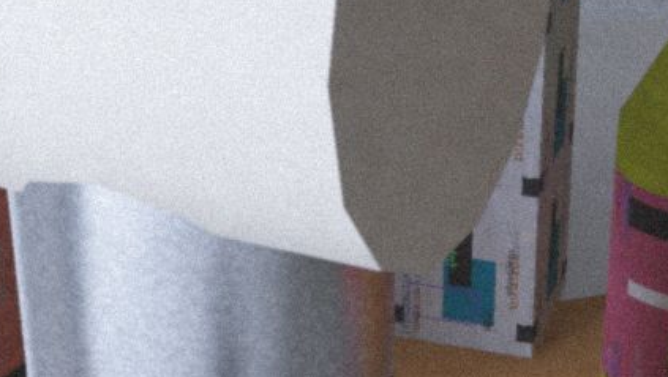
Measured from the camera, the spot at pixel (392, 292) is 30.2 centimetres away.
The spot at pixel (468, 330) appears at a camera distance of 53.8 centimetres.
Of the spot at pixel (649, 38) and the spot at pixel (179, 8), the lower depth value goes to the spot at pixel (179, 8).
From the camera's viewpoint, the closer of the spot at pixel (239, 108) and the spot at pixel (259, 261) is the spot at pixel (239, 108).
